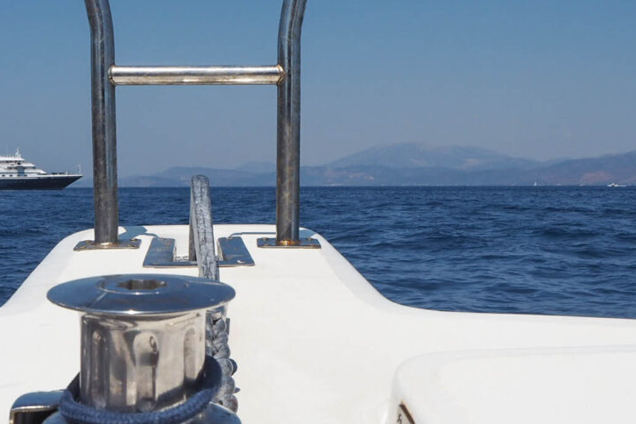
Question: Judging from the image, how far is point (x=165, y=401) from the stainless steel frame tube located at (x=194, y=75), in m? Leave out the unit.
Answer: 1.154

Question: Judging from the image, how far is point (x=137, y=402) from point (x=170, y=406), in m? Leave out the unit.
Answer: 0.024

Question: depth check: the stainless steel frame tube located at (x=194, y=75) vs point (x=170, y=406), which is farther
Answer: stainless steel frame tube located at (x=194, y=75)

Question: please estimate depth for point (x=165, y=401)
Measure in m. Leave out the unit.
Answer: 0.665

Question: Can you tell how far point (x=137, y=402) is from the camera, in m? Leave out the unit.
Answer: 0.659

